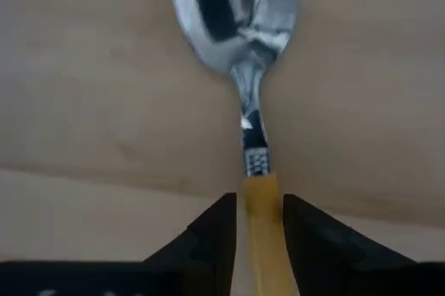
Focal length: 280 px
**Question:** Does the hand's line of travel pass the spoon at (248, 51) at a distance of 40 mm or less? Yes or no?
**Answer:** No

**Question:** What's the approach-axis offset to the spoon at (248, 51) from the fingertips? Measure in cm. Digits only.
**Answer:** 1.3

